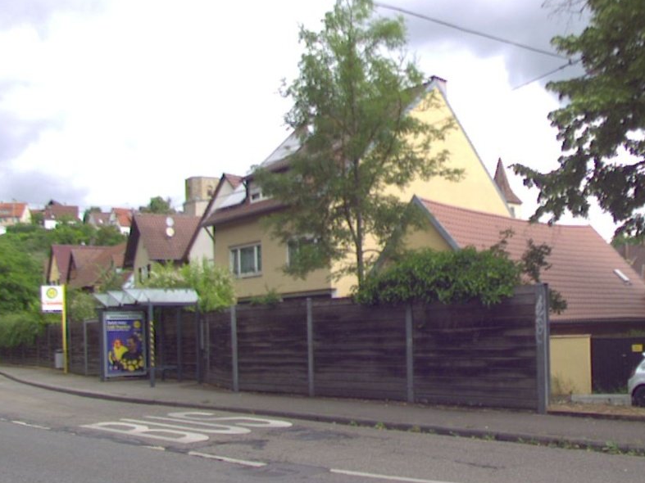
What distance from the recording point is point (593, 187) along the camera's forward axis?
52.2ft

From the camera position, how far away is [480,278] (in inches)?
536

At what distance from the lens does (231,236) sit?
39115mm

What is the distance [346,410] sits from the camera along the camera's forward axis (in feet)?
47.9

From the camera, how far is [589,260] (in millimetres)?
35130

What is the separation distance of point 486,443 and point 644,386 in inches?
515

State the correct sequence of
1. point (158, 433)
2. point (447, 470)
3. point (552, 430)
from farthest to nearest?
point (158, 433)
point (552, 430)
point (447, 470)

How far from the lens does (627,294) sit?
34.2m

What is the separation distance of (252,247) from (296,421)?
2370 centimetres

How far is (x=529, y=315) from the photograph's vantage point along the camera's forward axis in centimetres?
1304

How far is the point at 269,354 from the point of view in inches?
737

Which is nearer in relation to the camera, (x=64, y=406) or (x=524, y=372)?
(x=524, y=372)

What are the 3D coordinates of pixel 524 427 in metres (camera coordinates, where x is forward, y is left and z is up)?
(11.30, -2.89, -2.58)

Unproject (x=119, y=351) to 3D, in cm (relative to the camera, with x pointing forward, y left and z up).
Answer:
(2685, 649, -348)

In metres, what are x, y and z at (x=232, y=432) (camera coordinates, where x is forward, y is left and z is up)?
(13.27, 1.46, -3.03)

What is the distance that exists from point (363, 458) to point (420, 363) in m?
5.20

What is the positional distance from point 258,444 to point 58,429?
18.1 feet

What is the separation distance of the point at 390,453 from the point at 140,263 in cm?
5352

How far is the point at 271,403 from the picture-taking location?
55.0ft

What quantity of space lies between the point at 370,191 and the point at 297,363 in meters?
3.94

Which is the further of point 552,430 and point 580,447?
point 552,430

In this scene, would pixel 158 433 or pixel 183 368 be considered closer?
pixel 158 433

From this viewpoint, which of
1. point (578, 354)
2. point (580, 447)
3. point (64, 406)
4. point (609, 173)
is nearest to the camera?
point (580, 447)
